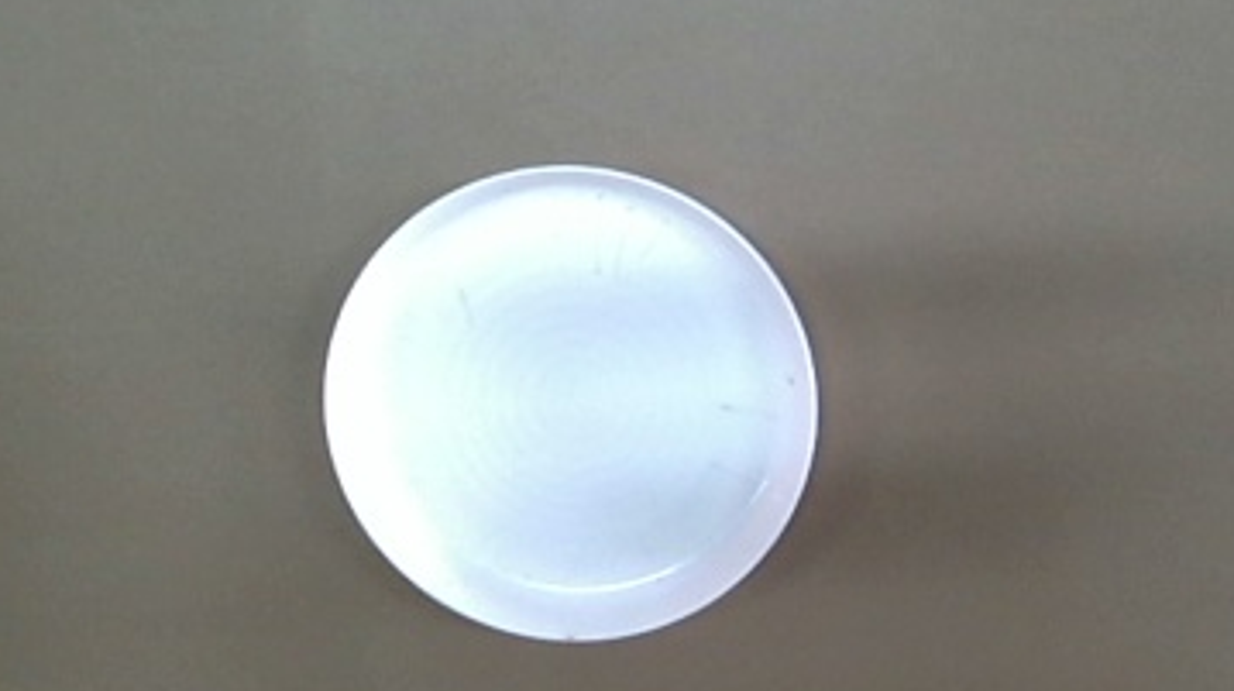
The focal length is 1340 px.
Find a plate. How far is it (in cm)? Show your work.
Position in the image: (568, 355)
Endpoints: (324, 402), (816, 402)
Apparent size = 816 - 324 = 492 px
Real size ~ 18.6 cm
Depth = focal length * real size / apparent size = 1340 * 18.6 / 492 = 50.7 cm
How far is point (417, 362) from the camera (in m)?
0.51
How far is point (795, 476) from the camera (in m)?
0.51
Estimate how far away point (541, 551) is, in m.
0.53
